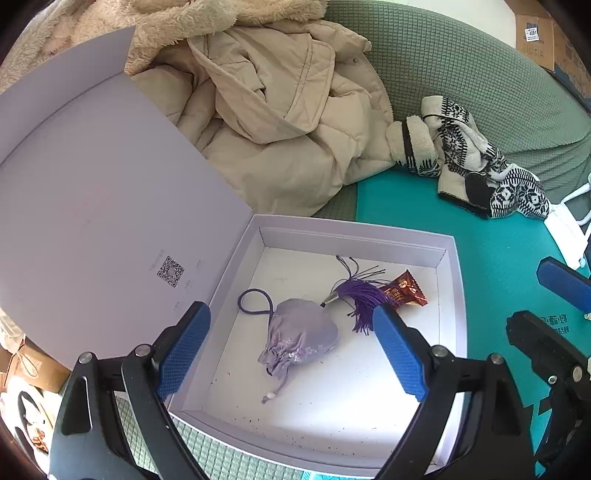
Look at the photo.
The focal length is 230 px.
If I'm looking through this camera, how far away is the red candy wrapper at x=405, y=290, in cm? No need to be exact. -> The range from the camera to the red candy wrapper at x=405, y=290 is 24 cm.
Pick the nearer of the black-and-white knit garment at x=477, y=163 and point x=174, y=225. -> Between the black-and-white knit garment at x=477, y=163 and point x=174, y=225, the one that comes first in depth is point x=174, y=225.
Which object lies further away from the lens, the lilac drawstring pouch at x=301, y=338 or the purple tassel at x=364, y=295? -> Out of the lilac drawstring pouch at x=301, y=338 and the purple tassel at x=364, y=295, the one further from the camera is the purple tassel.
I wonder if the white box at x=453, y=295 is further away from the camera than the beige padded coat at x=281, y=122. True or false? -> false
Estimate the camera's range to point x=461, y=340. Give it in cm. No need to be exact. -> The distance between the lens and point x=461, y=340 is 16 cm.
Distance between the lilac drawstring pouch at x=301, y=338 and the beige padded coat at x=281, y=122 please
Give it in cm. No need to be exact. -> The estimated distance from the beige padded coat at x=281, y=122 to the lilac drawstring pouch at x=301, y=338 is 25 cm.
